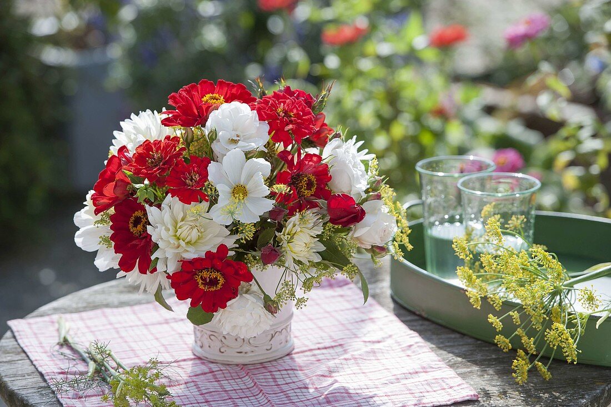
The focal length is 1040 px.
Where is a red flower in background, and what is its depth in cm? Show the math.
Pixel: (203, 101)
Endpoints: (161, 120), (245, 87)
Size in pixels = √((245 - 161)² + (120 - 87)²) = 90 px
True size ≈ 8.0 cm
Distance from the camera = focal length × true size / size in pixels = 1040 × 8.0 / 90 = 92.4 cm
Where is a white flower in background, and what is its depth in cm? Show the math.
Pixel: (183, 232)
Endpoints: (147, 231), (236, 236)
Size in pixels = √((236 - 147)² + (236 - 231)²) = 89 px
True size ≈ 7.6 cm
Distance from the camera = focal length × true size / size in pixels = 1040 × 7.6 / 89 = 88.8 cm
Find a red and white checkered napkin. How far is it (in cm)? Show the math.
Pixel: (294, 378)
Endpoints: (19, 342), (474, 393)
Size in pixels = √((474 - 19)² + (393 - 342)²) = 458 px
True size ≈ 44.6 cm
Distance from the camera = focal length × true size / size in pixels = 1040 × 44.6 / 458 = 101.3 cm
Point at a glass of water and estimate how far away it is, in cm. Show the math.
Pixel: (445, 207)
Endpoints: (435, 274), (451, 155)
Size in pixels = √((451 - 435)² + (274 - 155)²) = 120 px
True size ≈ 12.7 cm
Distance from the camera = focal length × true size / size in pixels = 1040 × 12.7 / 120 = 110.1 cm
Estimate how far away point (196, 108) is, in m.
0.91
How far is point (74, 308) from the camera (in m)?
1.14
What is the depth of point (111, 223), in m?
0.92
